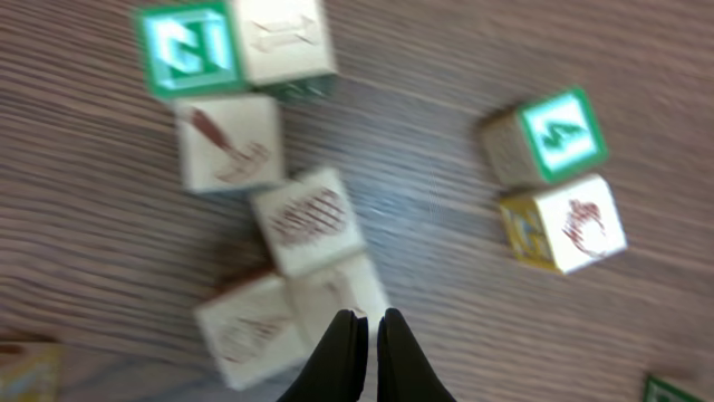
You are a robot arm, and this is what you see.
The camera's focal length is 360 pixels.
[INFO] line length the surface at (663, 113) to the surface at (373, 137) (cm): 14.9
[INFO] direct distance the surface at (99, 20)–the surface at (166, 88) (cm): 6.0
[INFO] estimated depth of the surface at (99, 20) (cm): 14.2
